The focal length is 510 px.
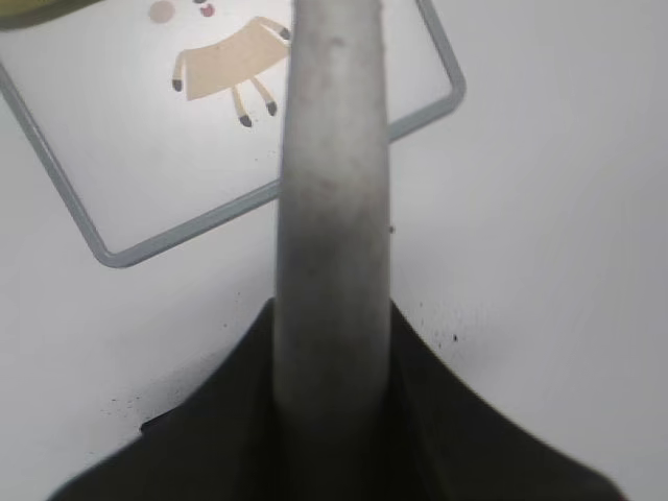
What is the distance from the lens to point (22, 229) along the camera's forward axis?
0.926 ft

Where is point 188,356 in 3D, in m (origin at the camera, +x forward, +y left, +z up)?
(0.299, 0.086, -0.073)

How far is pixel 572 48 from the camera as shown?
11.40 inches

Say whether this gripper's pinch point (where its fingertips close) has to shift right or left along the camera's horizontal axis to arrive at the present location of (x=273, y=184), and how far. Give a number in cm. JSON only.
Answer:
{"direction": "left", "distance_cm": 3.3}

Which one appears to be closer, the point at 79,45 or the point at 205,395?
the point at 205,395

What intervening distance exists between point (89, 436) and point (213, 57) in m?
0.227

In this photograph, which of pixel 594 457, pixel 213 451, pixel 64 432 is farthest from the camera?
pixel 594 457

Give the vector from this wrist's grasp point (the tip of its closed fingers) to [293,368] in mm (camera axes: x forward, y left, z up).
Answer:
(-46, 5, 5)

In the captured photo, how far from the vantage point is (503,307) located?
12.11 inches

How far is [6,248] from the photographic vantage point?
0.928ft

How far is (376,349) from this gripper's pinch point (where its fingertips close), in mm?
46

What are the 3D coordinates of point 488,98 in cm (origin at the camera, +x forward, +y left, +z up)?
(29.1, -8.6, 7.5)

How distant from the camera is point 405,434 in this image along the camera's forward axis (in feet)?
0.229

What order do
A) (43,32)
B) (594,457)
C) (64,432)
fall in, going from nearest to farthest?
(43,32)
(64,432)
(594,457)

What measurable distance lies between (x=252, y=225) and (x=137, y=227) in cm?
6.2

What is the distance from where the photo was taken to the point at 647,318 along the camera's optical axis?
314 mm

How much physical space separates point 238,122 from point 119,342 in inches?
5.62

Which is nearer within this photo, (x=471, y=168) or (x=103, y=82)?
(x=103, y=82)

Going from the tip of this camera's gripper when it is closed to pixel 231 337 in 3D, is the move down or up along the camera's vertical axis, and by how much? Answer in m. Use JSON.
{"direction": "down", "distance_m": 0.037}

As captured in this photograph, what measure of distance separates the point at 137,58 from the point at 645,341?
33.6 cm

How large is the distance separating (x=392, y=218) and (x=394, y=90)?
0.072 meters

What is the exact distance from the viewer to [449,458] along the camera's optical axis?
6.2cm

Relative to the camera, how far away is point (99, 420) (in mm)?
300

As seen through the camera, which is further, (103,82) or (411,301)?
(411,301)

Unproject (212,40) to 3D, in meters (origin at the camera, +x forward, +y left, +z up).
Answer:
(0.272, 0.065, 0.101)

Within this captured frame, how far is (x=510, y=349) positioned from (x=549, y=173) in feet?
0.351

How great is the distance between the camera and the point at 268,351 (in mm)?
92
